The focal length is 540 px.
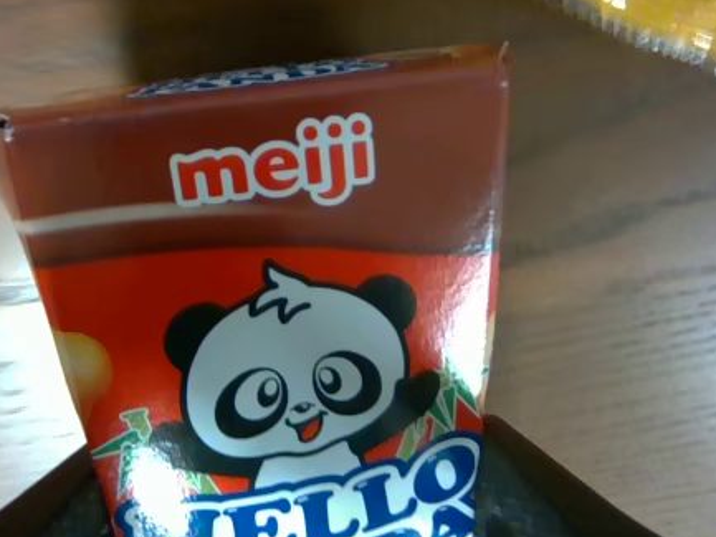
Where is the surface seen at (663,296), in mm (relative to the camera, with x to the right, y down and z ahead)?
(75, 7, 141)

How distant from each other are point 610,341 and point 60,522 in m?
0.131

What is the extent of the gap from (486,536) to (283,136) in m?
0.062

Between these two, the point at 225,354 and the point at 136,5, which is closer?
the point at 225,354

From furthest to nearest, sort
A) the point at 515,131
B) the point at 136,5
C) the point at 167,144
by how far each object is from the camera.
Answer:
the point at 515,131 → the point at 136,5 → the point at 167,144

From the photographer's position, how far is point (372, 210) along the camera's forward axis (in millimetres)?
66

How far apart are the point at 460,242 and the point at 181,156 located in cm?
3.6

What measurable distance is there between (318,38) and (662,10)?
6.4 cm

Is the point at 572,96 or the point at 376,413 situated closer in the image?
the point at 376,413

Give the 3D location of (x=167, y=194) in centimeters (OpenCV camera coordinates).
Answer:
(-2.2, -0.9, 6.0)

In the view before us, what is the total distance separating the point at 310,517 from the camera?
0.249 feet

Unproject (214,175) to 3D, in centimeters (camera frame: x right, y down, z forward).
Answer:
(-1.7, -1.1, 6.1)

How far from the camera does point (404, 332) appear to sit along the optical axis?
0.237 ft

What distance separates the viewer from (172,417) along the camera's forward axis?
0.068 m

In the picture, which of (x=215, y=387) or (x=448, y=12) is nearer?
(x=215, y=387)

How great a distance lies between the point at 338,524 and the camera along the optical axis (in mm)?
77

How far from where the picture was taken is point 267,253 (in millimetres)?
65

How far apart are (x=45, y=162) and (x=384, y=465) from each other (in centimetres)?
5.9

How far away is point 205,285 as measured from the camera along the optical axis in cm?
6.4

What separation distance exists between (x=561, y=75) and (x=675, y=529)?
149 mm

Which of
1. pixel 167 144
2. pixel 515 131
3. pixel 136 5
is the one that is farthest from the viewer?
pixel 515 131

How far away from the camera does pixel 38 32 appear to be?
0.096 meters

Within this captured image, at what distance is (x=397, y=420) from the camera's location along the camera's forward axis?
0.075 m
